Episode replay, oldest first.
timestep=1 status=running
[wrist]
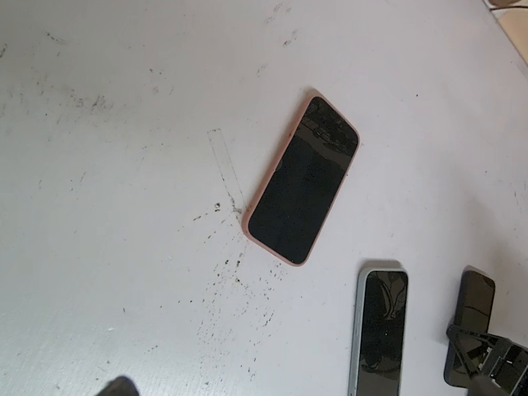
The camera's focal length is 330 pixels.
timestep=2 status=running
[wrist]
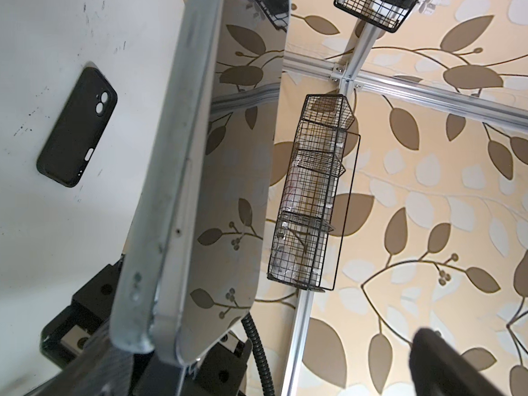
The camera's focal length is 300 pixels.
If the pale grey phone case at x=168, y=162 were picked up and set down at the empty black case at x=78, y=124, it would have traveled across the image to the left.
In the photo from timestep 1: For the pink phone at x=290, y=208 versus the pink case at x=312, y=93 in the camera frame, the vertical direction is down.
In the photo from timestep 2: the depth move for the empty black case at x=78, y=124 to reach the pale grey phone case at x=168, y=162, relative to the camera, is closer
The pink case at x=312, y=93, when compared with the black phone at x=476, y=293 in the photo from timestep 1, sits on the left.
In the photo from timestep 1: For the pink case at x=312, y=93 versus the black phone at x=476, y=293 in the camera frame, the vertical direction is up.
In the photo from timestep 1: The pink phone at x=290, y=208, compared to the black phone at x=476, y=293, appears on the left side in the image.
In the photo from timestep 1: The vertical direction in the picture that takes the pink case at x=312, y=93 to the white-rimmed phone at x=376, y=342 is down.
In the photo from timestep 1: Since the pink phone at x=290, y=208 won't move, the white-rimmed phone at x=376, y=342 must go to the left in the image to meet it.
